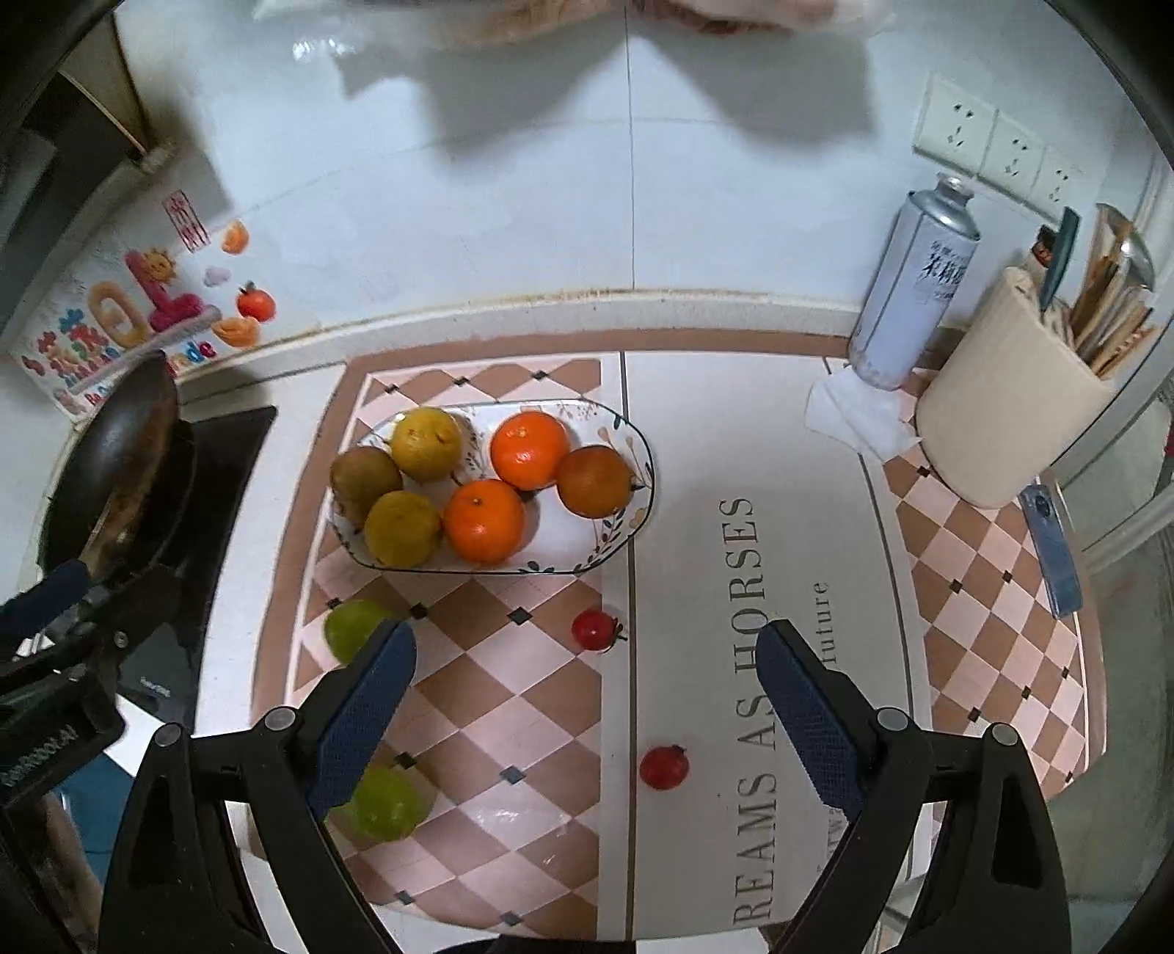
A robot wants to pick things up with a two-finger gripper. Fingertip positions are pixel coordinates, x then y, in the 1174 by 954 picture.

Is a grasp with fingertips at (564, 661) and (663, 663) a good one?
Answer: No

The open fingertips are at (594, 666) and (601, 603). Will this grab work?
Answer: Yes

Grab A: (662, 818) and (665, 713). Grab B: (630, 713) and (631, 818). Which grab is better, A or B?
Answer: A

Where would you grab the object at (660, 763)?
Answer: [[632, 793], [693, 738]]

